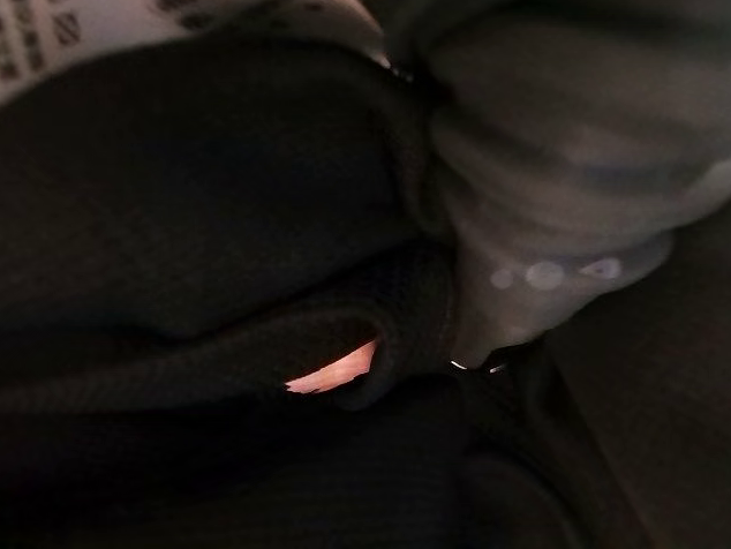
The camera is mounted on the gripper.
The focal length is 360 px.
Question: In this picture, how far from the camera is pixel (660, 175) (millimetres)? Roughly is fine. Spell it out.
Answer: fifty-nine millimetres

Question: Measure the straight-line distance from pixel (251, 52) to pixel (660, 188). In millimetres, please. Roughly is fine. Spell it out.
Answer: seventy-four millimetres

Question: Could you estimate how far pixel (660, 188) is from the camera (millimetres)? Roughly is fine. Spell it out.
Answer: sixty-one millimetres

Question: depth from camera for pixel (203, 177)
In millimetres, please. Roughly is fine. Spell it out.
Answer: sixty-seven millimetres

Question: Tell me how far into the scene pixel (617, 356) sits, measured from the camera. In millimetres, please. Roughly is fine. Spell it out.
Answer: seventy-four millimetres

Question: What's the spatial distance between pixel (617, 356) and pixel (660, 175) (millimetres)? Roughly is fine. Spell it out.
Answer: thirty-seven millimetres

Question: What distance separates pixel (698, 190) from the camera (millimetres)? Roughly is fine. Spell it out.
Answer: sixty-two millimetres

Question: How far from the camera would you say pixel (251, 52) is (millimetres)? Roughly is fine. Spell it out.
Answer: sixty-six millimetres

